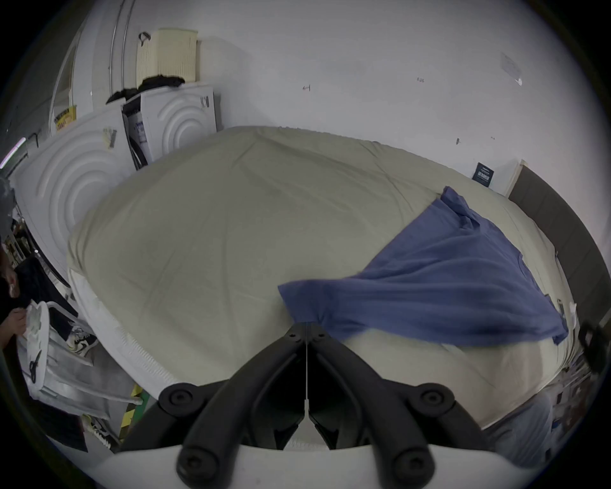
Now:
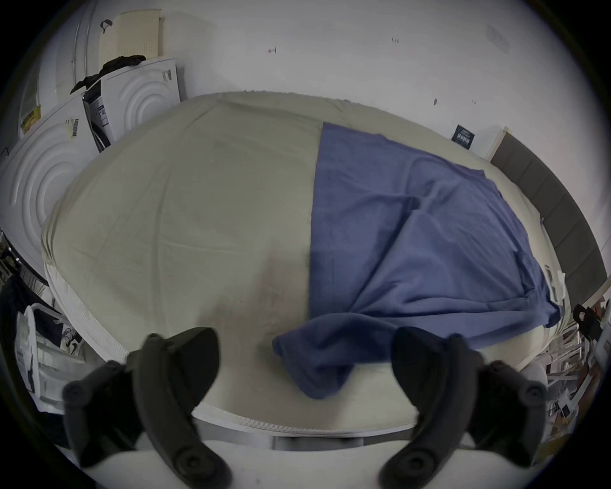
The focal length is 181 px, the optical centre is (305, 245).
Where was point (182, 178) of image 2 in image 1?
[242, 224]
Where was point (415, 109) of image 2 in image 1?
[439, 149]
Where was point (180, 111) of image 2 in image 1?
[220, 143]
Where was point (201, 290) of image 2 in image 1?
hidden
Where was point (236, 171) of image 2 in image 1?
[297, 225]
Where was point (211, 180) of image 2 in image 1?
[273, 232]
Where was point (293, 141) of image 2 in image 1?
[342, 195]
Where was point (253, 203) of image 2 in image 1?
[319, 262]
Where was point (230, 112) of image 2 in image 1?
[274, 153]
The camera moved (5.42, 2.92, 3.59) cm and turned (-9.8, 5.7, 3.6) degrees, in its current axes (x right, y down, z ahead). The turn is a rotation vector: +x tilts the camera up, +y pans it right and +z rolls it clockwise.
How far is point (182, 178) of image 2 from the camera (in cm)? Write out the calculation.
In image 1: (242, 224)
Lens distortion: too large to triangulate
Depth by eye ≈ 22.0 cm
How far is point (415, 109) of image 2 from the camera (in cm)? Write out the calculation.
In image 1: (439, 149)
Lens distortion: too large to triangulate
Depth by eye ≈ 75.3 cm
